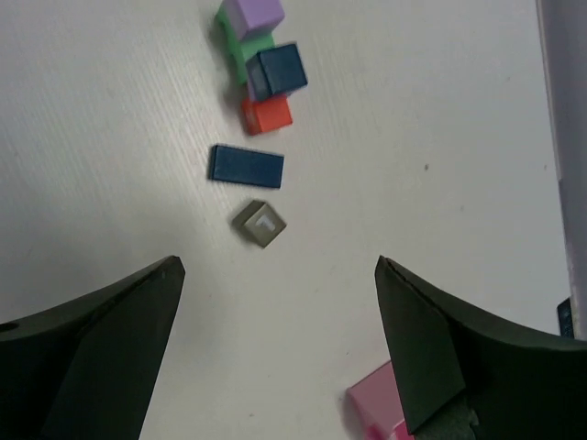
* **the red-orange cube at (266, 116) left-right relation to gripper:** left
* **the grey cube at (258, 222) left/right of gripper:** left
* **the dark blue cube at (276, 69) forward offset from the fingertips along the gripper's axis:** 15 cm
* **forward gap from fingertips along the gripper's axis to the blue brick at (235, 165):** 14 cm
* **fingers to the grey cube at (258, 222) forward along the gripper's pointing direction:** 10 cm
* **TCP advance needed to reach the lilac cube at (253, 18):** 18 cm
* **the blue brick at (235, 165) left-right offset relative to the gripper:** left 4 cm
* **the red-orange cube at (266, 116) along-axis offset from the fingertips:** 16 cm
